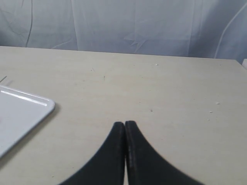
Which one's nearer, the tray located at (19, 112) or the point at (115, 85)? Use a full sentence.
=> Comparing the tray located at (19, 112) with the point at (115, 85), the nearer to the camera is the tray located at (19, 112).
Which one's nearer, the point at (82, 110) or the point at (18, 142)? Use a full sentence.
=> Comparing the point at (82, 110) with the point at (18, 142), the nearer to the camera is the point at (18, 142).
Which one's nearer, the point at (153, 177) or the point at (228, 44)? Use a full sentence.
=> Comparing the point at (153, 177) with the point at (228, 44), the nearer to the camera is the point at (153, 177).
